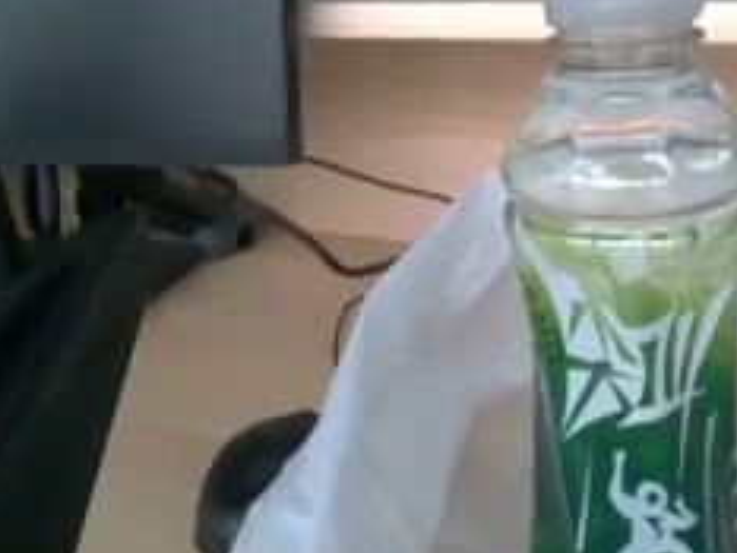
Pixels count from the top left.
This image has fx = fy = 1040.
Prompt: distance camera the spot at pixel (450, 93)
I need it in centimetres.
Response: That's 64.3 centimeters.

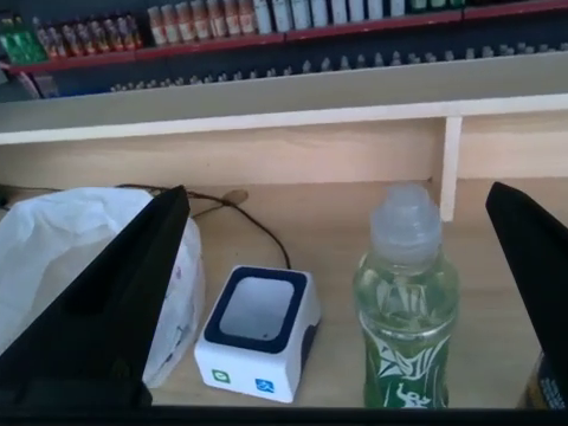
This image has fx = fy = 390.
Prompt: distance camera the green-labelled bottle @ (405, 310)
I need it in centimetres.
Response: That's 22.1 centimeters.

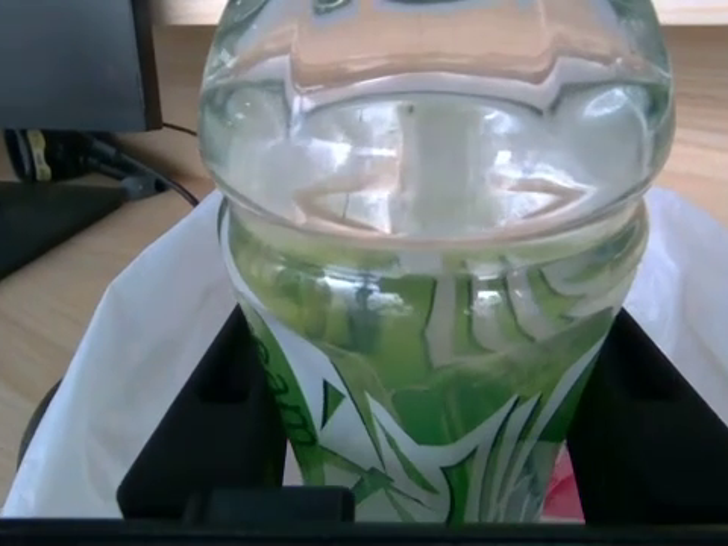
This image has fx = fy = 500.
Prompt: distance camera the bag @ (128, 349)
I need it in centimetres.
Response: That's 14.7 centimeters.

